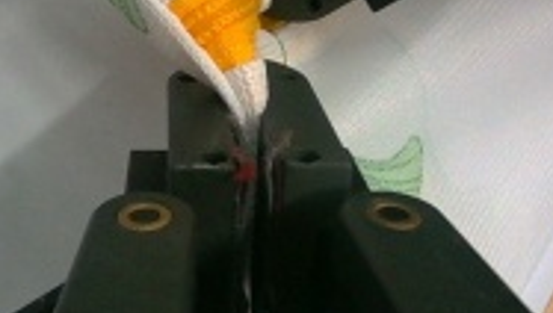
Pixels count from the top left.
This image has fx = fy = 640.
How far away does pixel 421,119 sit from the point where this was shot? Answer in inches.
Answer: 7.1 inches
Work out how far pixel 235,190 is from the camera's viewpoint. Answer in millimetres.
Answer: 79 millimetres
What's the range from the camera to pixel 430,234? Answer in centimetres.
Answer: 7.2 centimetres
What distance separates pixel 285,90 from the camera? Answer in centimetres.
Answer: 9.9 centimetres
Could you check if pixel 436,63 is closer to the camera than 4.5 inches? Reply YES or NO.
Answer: NO
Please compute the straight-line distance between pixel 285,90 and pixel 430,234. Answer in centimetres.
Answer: 3.6 centimetres
